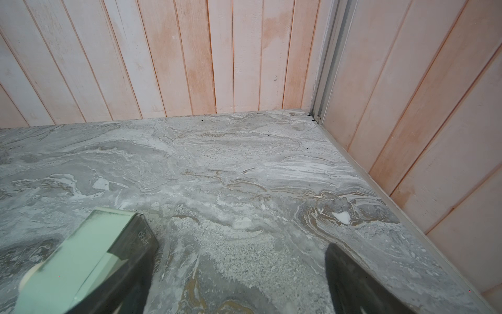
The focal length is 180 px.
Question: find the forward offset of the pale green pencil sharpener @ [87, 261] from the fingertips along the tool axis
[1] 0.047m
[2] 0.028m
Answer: 2

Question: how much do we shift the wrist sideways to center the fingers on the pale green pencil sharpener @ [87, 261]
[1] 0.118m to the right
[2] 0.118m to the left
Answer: 2

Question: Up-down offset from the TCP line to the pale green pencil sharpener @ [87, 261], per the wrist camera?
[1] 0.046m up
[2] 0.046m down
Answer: 2

